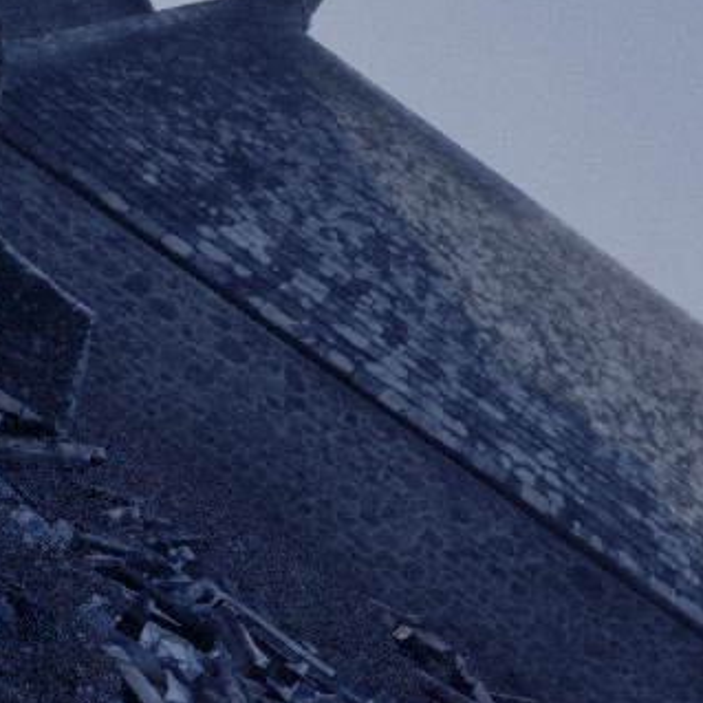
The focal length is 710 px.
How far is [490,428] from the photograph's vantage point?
37.5 ft

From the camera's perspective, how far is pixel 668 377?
1526cm

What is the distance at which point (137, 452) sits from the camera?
9312 mm

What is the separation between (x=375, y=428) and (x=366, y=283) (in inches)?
111

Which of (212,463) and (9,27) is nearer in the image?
(212,463)

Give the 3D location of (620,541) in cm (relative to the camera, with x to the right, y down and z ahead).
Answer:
(432, 304, 1112)

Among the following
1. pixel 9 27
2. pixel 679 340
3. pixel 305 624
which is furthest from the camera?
pixel 679 340

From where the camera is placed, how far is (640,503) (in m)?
11.9

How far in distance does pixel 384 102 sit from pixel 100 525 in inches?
523

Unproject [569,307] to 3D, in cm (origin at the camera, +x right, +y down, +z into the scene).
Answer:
(475, -95, 1513)

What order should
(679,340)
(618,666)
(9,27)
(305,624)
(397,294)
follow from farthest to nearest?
(679,340) → (9,27) → (397,294) → (618,666) → (305,624)

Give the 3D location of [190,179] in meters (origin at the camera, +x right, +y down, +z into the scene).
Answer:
(-2.69, -2.90, 12.04)

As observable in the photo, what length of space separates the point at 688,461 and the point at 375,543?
21.9 ft

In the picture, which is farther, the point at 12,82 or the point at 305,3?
the point at 305,3

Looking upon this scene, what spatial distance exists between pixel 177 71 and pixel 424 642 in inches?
444

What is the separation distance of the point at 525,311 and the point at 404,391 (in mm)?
4293

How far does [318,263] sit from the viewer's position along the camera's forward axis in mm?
12151

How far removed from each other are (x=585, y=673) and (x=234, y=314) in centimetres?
783

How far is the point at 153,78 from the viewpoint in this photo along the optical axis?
13.4 m

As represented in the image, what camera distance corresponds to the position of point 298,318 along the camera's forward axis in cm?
1106

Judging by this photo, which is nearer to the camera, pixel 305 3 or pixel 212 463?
pixel 212 463

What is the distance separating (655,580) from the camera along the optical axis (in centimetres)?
1089

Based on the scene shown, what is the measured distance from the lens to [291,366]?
10.9 meters
